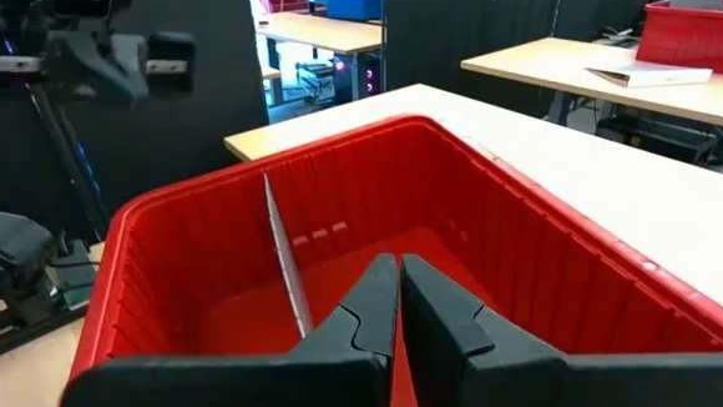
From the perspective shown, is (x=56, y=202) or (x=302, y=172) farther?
(x=56, y=202)

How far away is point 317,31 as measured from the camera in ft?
9.346

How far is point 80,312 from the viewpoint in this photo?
2.003 ft

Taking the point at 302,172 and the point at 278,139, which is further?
the point at 278,139

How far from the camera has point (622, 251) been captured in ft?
1.042

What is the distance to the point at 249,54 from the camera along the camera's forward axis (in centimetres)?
108.5

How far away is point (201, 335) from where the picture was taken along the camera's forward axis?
0.557 metres

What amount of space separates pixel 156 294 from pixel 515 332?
1.623ft

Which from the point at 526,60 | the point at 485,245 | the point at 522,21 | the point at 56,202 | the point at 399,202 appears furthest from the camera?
the point at 522,21

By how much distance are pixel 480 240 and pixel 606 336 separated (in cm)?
19.4

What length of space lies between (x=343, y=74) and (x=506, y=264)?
3.309 meters

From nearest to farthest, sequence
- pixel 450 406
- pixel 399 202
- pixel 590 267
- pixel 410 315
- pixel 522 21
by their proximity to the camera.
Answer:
1. pixel 450 406
2. pixel 410 315
3. pixel 590 267
4. pixel 399 202
5. pixel 522 21

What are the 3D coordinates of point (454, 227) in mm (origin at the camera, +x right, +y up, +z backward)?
(134, -35, -584)

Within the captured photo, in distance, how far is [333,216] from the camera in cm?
61.8

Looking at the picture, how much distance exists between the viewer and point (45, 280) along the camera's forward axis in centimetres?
57.2

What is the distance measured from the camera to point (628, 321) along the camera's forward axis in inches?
12.52

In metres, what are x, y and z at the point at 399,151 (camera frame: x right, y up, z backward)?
(0.056, 0.076, -0.600)

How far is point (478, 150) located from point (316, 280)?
30.9 cm

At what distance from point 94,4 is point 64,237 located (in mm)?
528

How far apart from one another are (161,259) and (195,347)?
124mm

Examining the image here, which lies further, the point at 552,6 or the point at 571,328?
the point at 552,6

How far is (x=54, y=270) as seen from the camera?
643mm

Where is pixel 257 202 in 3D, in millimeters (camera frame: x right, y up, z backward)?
(-143, 1, -561)
